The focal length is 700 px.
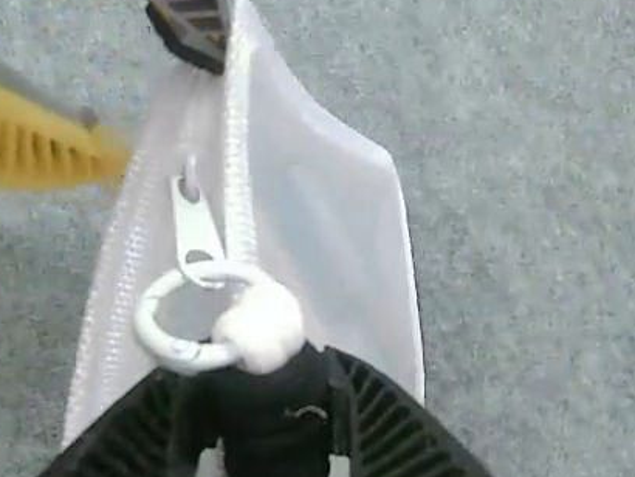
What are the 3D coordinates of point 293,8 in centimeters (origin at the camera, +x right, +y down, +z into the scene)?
(-1.1, -10.7, 33.5)

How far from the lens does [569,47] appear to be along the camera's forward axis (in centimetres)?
36.2

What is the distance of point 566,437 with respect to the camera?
32.5cm

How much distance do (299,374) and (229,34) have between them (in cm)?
7.2

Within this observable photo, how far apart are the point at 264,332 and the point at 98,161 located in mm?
63

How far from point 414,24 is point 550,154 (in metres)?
0.092

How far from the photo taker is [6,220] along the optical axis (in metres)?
0.292

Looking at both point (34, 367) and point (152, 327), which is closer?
point (152, 327)

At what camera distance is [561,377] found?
330mm

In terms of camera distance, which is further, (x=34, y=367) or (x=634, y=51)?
(x=634, y=51)

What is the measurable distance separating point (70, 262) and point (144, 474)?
0.710 ft

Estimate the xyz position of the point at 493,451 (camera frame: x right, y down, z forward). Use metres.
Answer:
(0.080, 0.097, 0.317)

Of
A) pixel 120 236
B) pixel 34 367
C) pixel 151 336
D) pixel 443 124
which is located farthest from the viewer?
pixel 443 124

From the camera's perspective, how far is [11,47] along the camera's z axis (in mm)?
304

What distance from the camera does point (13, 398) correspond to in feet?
0.920

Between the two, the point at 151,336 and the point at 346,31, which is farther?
the point at 346,31

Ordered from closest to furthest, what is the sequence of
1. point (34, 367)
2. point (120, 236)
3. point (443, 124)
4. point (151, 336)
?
point (151, 336)
point (120, 236)
point (34, 367)
point (443, 124)

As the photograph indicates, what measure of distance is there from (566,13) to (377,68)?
107mm

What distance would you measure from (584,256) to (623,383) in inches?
2.49

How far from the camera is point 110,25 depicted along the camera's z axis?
12.40 inches

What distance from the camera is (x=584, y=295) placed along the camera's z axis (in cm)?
34.0

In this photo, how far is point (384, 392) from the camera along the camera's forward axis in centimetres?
11.5

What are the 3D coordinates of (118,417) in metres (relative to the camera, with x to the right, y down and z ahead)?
(-0.030, 0.027, 0.104)
